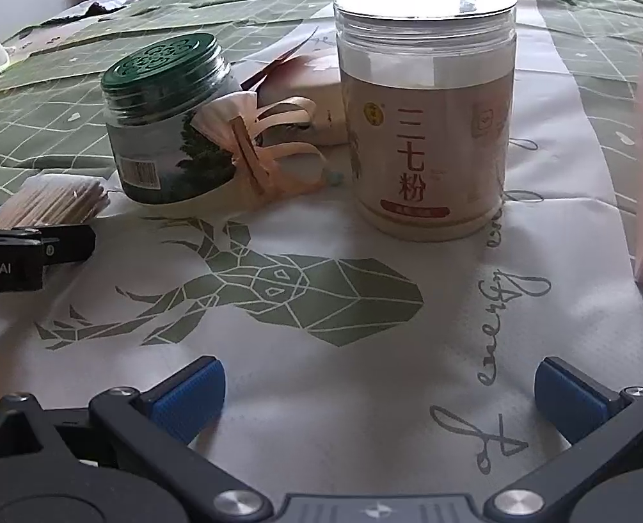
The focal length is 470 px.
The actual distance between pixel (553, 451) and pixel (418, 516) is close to 0.088 m.
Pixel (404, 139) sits 0.176 m from the camera.
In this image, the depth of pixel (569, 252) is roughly 0.183 m.
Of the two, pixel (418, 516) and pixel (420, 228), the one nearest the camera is pixel (418, 516).
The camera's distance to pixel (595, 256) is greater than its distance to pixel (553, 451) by 0.060 m.
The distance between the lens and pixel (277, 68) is 0.275 m.
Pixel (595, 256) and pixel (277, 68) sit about 0.209 m from each other.
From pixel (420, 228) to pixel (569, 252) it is 0.066 m.
